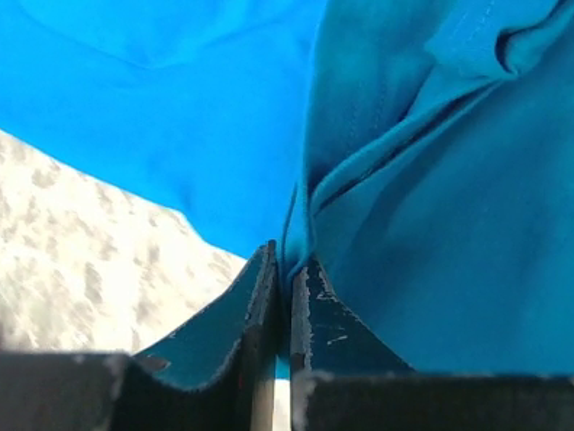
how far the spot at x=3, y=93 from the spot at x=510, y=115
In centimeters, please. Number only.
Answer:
26.2
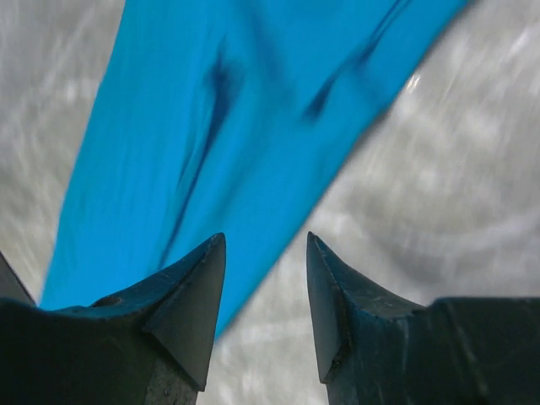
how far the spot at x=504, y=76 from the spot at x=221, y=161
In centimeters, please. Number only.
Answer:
16.8
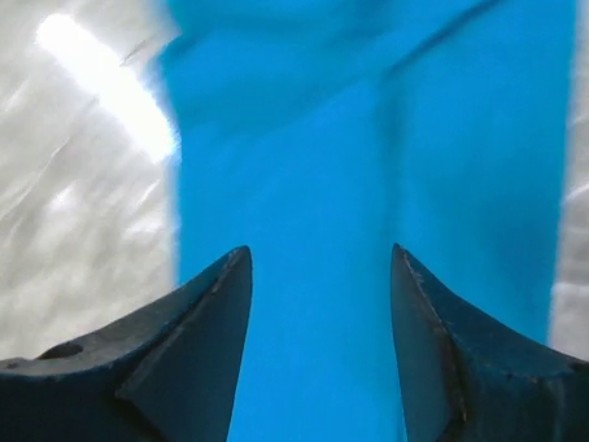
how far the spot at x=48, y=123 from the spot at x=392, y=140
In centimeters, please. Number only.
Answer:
18.8
